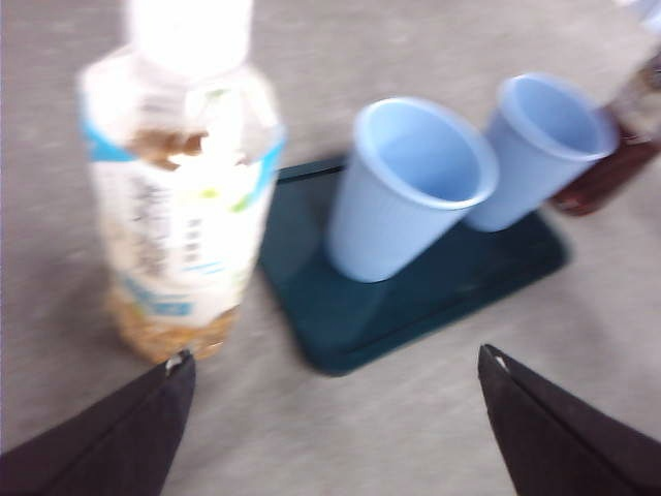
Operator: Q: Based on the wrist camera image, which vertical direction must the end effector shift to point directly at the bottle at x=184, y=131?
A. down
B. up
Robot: B.
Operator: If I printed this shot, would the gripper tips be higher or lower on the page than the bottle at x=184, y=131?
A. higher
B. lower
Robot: B.
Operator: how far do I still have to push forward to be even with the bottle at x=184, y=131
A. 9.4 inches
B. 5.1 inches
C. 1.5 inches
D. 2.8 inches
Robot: C.
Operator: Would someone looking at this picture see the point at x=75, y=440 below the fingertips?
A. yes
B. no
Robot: A.
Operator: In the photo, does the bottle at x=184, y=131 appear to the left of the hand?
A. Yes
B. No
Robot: A.
